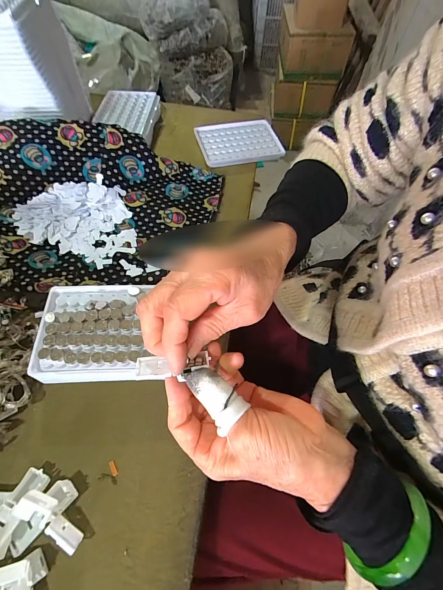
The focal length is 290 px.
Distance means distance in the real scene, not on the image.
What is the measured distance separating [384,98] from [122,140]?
312mm

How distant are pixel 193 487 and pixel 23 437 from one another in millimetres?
161

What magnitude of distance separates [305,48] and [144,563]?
184.7 cm

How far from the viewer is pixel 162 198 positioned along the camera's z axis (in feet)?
1.319

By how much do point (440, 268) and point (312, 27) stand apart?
1669 mm

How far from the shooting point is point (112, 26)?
152.5 cm

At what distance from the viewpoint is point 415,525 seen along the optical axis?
0.613 feet

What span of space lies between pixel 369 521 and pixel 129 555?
17.9 centimetres

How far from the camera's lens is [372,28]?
1462 millimetres

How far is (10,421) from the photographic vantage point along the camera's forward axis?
253mm

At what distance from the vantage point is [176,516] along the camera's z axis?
0.735 ft

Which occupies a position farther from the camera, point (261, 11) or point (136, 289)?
point (261, 11)

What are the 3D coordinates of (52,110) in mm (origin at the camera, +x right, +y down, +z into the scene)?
(-235, -252, 406)

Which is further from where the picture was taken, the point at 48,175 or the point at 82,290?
the point at 48,175

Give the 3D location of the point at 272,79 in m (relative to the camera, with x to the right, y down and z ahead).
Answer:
(0.394, -1.689, 2.379)

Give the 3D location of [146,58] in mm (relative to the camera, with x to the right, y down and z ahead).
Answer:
(-385, -1191, 1521)

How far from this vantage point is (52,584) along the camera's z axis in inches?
7.79

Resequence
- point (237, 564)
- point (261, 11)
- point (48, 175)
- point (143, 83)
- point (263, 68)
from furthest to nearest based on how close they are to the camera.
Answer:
1. point (263, 68)
2. point (261, 11)
3. point (143, 83)
4. point (48, 175)
5. point (237, 564)

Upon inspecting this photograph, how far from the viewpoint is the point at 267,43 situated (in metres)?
2.266

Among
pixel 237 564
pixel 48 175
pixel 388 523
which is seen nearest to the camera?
pixel 388 523

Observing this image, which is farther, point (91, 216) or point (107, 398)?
point (91, 216)

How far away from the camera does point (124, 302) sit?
0.290m

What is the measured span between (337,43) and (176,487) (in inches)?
72.59
